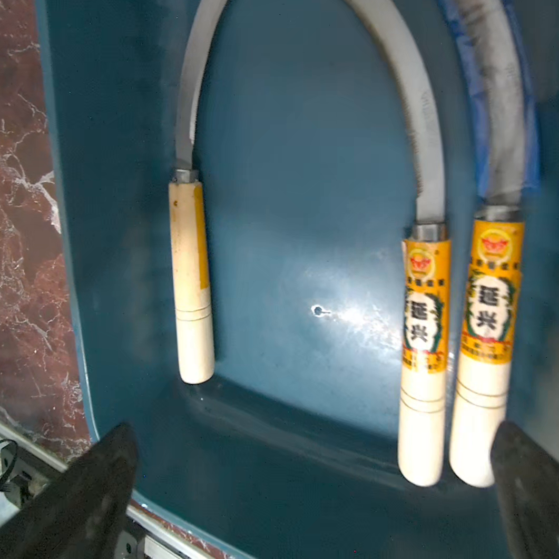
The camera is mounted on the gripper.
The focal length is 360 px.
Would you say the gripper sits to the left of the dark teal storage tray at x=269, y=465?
no
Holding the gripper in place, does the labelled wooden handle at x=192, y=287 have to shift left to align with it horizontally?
no
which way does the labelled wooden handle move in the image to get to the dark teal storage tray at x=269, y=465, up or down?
down
